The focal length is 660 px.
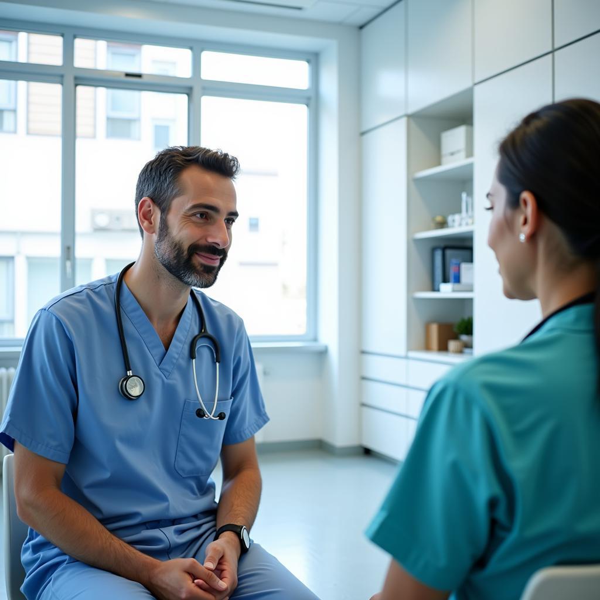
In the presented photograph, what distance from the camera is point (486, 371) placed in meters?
0.71

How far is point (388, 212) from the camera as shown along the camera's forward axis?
4.31 m

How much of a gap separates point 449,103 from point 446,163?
0.37 meters

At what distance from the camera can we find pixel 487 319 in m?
3.35

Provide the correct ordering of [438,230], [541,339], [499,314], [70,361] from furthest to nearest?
1. [438,230]
2. [499,314]
3. [70,361]
4. [541,339]

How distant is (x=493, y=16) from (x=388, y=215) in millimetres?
1394

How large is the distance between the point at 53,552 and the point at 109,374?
37cm

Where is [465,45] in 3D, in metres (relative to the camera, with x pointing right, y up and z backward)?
(0.89, 1.36, -3.51)

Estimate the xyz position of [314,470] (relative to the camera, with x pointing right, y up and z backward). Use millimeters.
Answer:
(91, -1083, -4160)

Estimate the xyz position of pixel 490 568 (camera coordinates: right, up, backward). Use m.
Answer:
(0.21, -0.30, -0.72)

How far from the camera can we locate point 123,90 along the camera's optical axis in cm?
454

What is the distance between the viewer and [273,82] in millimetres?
4855

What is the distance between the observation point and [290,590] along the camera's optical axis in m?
1.31

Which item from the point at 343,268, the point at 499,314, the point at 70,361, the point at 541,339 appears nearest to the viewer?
the point at 541,339

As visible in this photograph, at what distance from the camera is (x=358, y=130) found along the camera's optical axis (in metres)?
4.69

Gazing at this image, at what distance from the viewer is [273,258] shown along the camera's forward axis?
16.2ft

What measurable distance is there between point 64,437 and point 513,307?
7.82 ft

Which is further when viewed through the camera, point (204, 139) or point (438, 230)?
point (204, 139)

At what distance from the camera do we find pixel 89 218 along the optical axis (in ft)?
14.7

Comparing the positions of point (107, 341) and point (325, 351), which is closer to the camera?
point (107, 341)

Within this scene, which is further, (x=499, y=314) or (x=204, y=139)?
(x=204, y=139)

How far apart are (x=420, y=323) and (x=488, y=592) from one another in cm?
347

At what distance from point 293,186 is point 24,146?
6.21 ft
